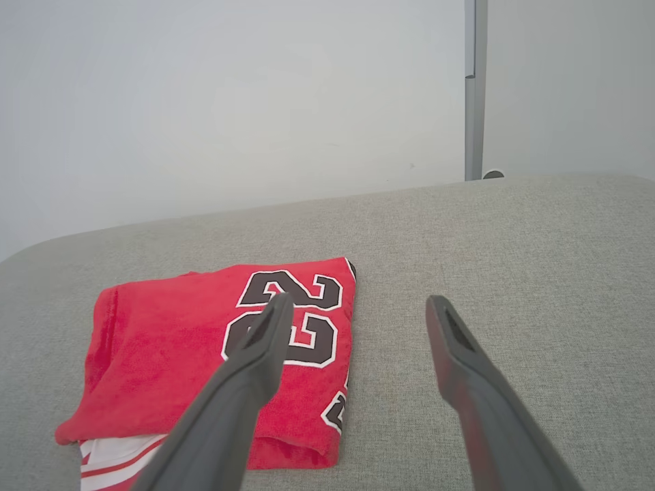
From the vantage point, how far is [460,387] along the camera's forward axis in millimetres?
77

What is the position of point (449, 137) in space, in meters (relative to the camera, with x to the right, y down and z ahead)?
(0.233, -0.208, 0.628)

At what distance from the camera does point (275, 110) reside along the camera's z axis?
65.4 cm

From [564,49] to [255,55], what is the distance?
52.1cm

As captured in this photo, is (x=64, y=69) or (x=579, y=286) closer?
(x=579, y=286)

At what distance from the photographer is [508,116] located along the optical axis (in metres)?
0.590

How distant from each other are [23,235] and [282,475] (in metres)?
1.089

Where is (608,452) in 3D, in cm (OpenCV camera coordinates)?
(15.8, 11.7, 17.2)

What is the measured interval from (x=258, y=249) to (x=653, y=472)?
380mm

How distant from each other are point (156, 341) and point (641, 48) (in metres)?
0.777

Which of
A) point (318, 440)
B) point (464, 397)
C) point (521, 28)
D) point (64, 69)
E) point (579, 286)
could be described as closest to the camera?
point (464, 397)

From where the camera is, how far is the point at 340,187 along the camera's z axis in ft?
2.376

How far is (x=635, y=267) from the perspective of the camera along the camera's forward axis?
26.5 centimetres

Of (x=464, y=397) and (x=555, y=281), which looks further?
(x=555, y=281)

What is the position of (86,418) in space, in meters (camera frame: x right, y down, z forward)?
(-0.176, 0.127, 0.254)

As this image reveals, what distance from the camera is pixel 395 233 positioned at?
37.6 centimetres

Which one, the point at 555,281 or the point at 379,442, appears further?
the point at 555,281

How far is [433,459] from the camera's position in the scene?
0.196 m

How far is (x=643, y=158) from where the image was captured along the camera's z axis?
582 millimetres

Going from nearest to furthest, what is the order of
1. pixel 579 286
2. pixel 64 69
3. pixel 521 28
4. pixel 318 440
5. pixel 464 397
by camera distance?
1. pixel 464 397
2. pixel 318 440
3. pixel 579 286
4. pixel 521 28
5. pixel 64 69

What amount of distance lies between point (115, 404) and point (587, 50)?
763 millimetres

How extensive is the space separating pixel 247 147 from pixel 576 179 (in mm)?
582

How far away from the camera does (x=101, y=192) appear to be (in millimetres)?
823
